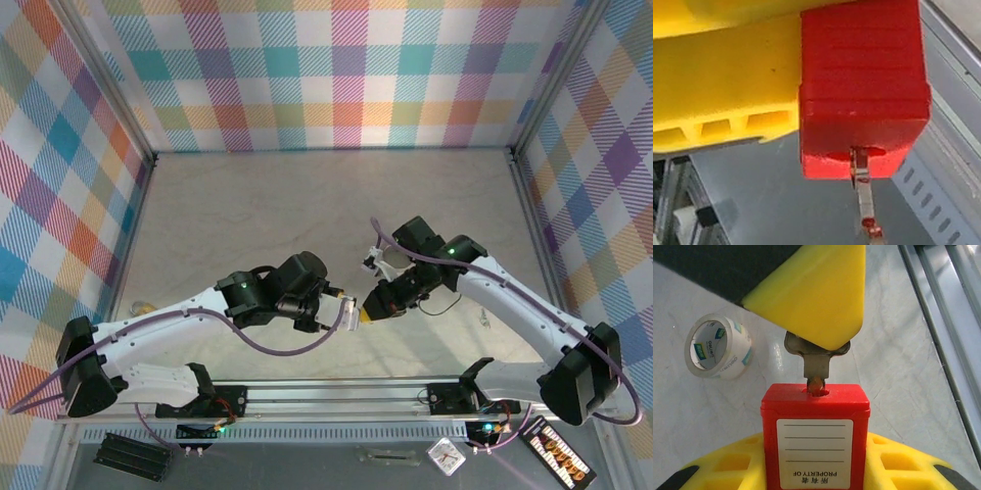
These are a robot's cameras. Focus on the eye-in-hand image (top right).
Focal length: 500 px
Q1. How far is the spot at <825, 160> from where the picture was taken?
(A) 5.0 cm
(B) 2.6 cm
(C) 9.4 cm
(D) 17.8 cm
A1. (C) 9.4 cm

Q2. How far is the padlock at <862, 89> from where the picture was taken?
(A) 3.5 cm
(B) 0.8 cm
(C) 7.5 cm
(D) 1.7 cm
A2. (C) 7.5 cm

Q3. How far is the spot at <710, 106> from where the picture was taken?
(A) 32.6 cm
(B) 11.3 cm
(C) 55.3 cm
(D) 19.2 cm
A3. (B) 11.3 cm

Q4. How far is the spot at <968, 221> from where the picture was taken?
(A) 32.7 cm
(B) 63.4 cm
A4. (A) 32.7 cm

